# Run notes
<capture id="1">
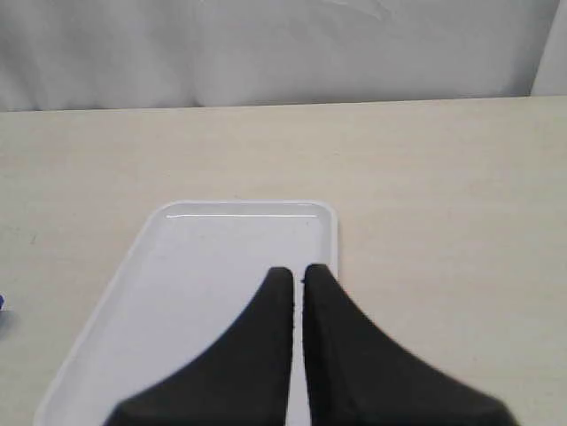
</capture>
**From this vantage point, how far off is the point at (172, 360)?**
Approx. 321 mm

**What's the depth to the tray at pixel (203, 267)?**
Approx. 397 mm

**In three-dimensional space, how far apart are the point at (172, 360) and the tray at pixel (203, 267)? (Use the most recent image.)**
Approx. 95 mm

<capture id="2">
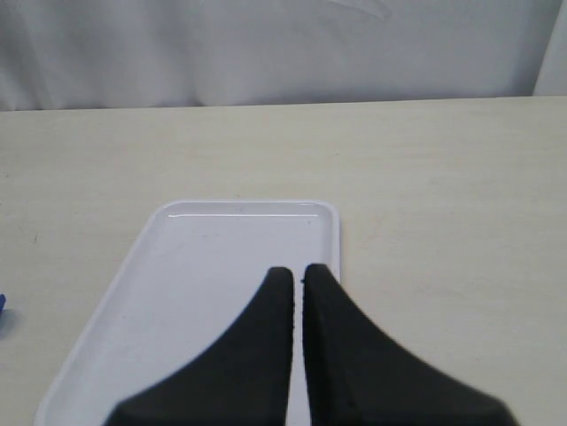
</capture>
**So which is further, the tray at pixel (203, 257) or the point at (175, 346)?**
The tray at pixel (203, 257)

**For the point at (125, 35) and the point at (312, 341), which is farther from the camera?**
The point at (125, 35)

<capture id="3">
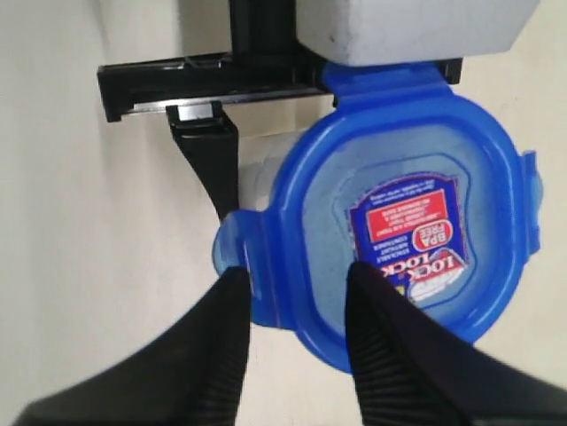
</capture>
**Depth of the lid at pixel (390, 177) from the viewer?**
Approx. 129 mm

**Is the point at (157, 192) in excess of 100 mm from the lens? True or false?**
True

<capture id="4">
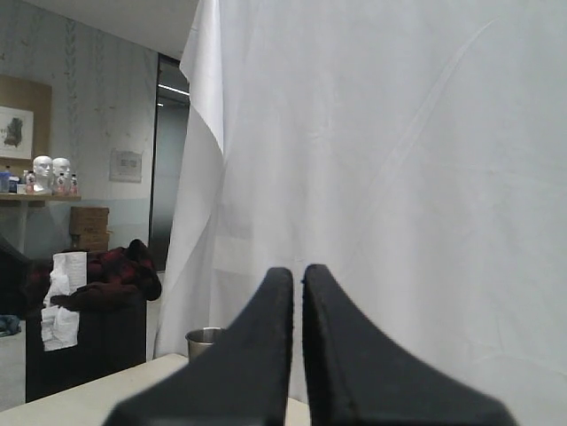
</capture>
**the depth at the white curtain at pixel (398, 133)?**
Approx. 736 mm

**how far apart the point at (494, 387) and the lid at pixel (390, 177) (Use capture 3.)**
Approx. 76 mm

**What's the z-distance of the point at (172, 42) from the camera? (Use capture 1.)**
Approx. 647 mm

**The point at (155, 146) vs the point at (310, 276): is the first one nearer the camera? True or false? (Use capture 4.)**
False

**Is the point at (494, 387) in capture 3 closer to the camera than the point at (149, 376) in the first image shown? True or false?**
True

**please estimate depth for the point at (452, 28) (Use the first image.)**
Approx. 594 mm

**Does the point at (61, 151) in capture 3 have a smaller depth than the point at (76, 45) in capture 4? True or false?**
True

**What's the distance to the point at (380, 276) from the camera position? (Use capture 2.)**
Approx. 368 mm

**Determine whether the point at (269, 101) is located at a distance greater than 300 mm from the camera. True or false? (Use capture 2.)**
True

